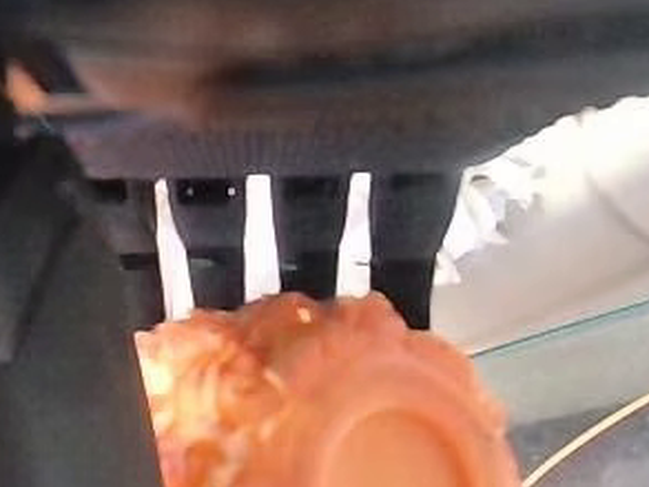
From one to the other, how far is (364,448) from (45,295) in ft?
0.176

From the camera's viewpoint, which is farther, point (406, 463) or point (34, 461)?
point (406, 463)

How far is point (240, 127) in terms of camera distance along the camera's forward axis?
2.72 inches

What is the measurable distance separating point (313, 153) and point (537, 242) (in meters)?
0.559

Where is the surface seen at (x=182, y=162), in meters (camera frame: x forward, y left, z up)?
(0.080, 0.017, 0.009)

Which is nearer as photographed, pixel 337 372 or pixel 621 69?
pixel 621 69

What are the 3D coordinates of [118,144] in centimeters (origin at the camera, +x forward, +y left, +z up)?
(7.2, 2.2, 1.1)

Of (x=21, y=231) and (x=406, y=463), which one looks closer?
(x=21, y=231)

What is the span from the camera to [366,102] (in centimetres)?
6.6

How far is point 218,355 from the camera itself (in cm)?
9.9

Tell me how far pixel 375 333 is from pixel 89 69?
0.060 m

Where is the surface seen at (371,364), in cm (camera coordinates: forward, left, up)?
(10.0, -0.7, -1.8)

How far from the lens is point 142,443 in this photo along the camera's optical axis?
2.61 inches

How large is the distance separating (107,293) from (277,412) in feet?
0.129

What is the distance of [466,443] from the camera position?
95 mm

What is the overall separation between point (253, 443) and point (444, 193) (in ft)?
0.148

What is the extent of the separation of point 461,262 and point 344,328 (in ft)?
1.827

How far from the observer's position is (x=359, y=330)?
103 mm

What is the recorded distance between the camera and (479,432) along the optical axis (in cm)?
9.6

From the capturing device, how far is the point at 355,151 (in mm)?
80

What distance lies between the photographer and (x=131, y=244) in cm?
10.6
